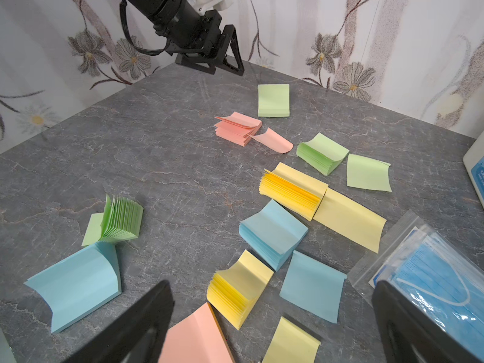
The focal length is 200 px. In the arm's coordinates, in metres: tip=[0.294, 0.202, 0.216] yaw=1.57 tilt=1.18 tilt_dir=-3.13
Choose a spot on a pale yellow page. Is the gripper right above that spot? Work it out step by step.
Pale yellow page: pixel (350, 218)
Going straight down, the gripper lands at: (278, 338)
Error right in the image: about 0.122 m
Error up in the image: about 0.153 m
Image right, in the arm's axes = (cos(yaw), sin(yaw)) = (cos(1.57), sin(1.57)) = (0.001, 1.000)
Image up, in the arm's axes = (-sin(yaw), cos(yaw)) = (-1.000, 0.001)
Move = error right * image right + error up * image up = 0.122 * (0.001, 1.000) + 0.153 * (-1.000, 0.001) = (-0.153, 0.122) m
Goal = tip + move = (0.294, 0.202) + (-0.153, 0.122) = (0.141, 0.324) m
Length of the move = sqrt((-0.153)^2 + 0.122^2) = 0.196 m
Lined up (within 0.02 m)? 0.196 >= 0.02, so no
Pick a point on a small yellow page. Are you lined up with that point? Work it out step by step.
Small yellow page: pixel (290, 344)
Going straight down, the gripper lands at: (278, 338)
Error right in the image: about 0.013 m
Error up in the image: about -0.006 m
Image right, in the arm's axes = (cos(yaw), sin(yaw)) = (cos(1.57), sin(1.57)) = (0.001, 1.000)
Image up, in the arm's axes = (-sin(yaw), cos(yaw)) = (-1.000, 0.001)
Move = error right * image right + error up * image up = 0.013 * (0.001, 1.000) + (-0.006) * (-1.000, 0.001) = (0.006, 0.013) m
Goal = tip + move = (0.294, 0.202) + (0.006, 0.013) = (0.300, 0.215) m
Length of the move = sqrt(0.006^2 + 0.013^2) = 0.014 m
Lined up (within 0.02 m)? 0.014 < 0.02, so yes
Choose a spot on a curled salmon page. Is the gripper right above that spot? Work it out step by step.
Curled salmon page: pixel (273, 140)
Going straight down, the gripper lands at: (278, 338)
Error right in the image: about -0.007 m
Error up in the image: about 0.336 m
Image right, in the arm's axes = (cos(yaw), sin(yaw)) = (cos(1.57), sin(1.57)) = (0.001, 1.000)
Image up, in the arm's axes = (-sin(yaw), cos(yaw)) = (-1.000, 0.001)
Move = error right * image right + error up * image up = -0.007 * (0.001, 1.000) + 0.336 * (-1.000, 0.001) = (-0.336, -0.007) m
Goal = tip + move = (0.294, 0.202) + (-0.336, -0.007) = (-0.042, 0.195) m
Length of the move = sqrt((-0.336)^2 + (-0.007)^2) = 0.336 m
Lined up (within 0.02 m)? 0.336 >= 0.02, so no
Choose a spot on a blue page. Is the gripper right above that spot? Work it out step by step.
Blue page: pixel (312, 286)
Going straight down, the gripper lands at: (278, 338)
Error right in the image: about 0.047 m
Error up in the image: about 0.055 m
Image right, in the arm's axes = (cos(yaw), sin(yaw)) = (cos(1.57), sin(1.57)) = (0.001, 1.000)
Image up, in the arm's axes = (-sin(yaw), cos(yaw)) = (-1.000, 0.001)
Move = error right * image right + error up * image up = 0.047 * (0.001, 1.000) + 0.055 * (-1.000, 0.001) = (-0.055, 0.047) m
Goal = tip + move = (0.294, 0.202) + (-0.055, 0.047) = (0.239, 0.249) m
Length of the move = sqrt((-0.055)^2 + 0.047^2) = 0.072 m
Lined up (within 0.02 m)? 0.072 >= 0.02, so no
